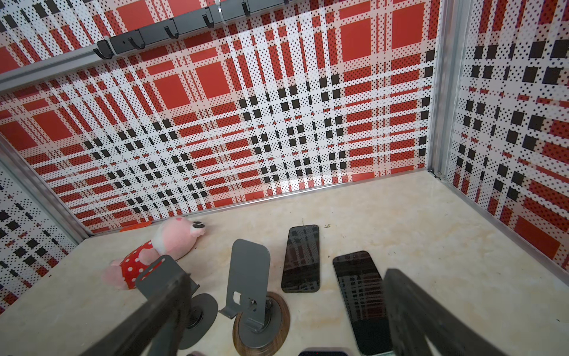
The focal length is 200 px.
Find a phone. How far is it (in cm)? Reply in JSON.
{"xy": [301, 270], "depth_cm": 38.2}
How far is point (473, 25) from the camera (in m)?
0.408
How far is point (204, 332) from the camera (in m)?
0.332
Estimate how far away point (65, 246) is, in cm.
67.4
